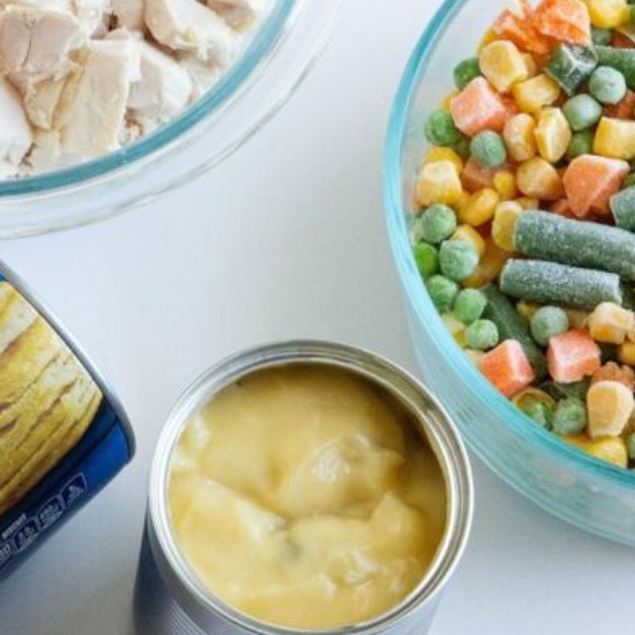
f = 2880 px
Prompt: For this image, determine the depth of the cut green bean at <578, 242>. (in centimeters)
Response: 67.5 cm

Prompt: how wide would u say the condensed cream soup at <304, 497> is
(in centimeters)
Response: 5.9 cm

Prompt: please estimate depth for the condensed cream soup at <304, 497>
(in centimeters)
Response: 61.4 cm

